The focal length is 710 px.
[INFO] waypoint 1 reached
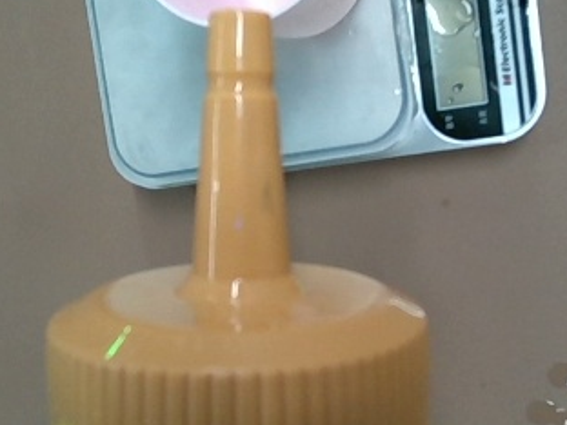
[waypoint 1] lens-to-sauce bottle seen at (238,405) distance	80 mm
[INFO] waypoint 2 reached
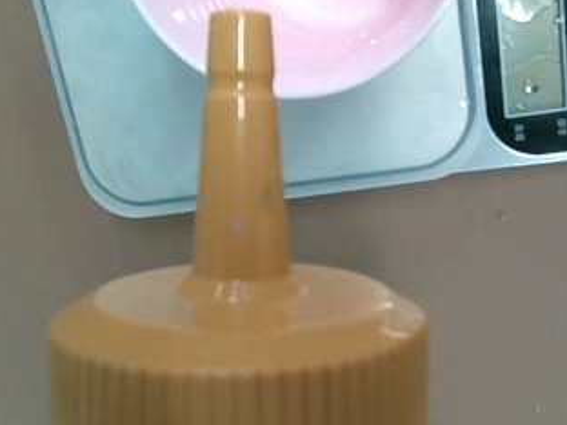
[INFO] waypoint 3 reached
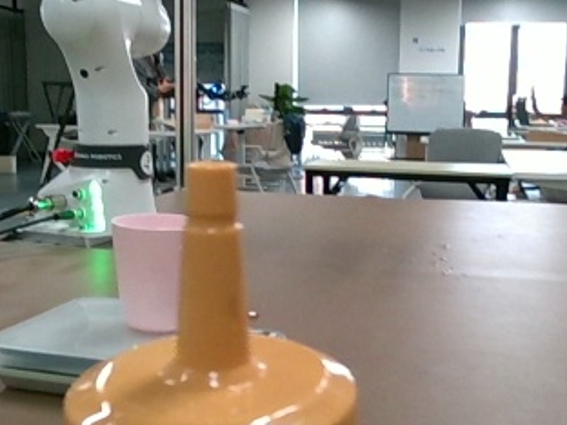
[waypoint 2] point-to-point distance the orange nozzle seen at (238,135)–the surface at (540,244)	136 mm
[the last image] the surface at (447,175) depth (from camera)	2682 mm
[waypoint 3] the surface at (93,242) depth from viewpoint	1082 mm
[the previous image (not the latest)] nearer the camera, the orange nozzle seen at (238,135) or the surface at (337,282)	The orange nozzle seen at (238,135)
